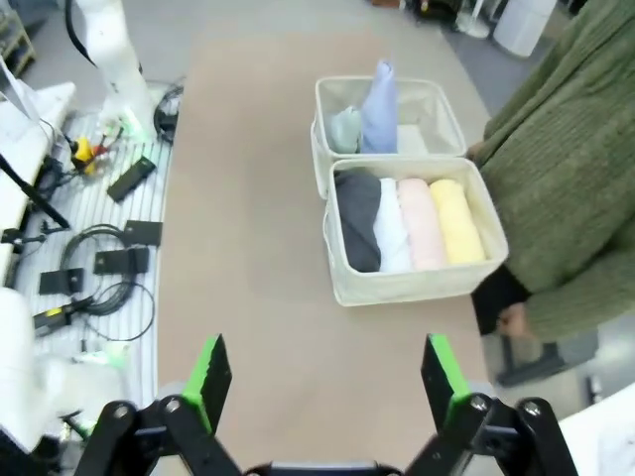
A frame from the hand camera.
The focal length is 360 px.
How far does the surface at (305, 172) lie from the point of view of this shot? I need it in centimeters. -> 76.1 centimeters
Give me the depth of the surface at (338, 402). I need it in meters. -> 0.569 meters
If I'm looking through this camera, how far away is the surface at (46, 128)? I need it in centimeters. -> 87.3 centimeters
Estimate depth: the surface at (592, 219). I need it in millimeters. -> 426 millimeters
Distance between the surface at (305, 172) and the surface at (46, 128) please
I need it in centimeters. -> 87.8 centimeters
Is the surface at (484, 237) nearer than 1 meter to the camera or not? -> yes
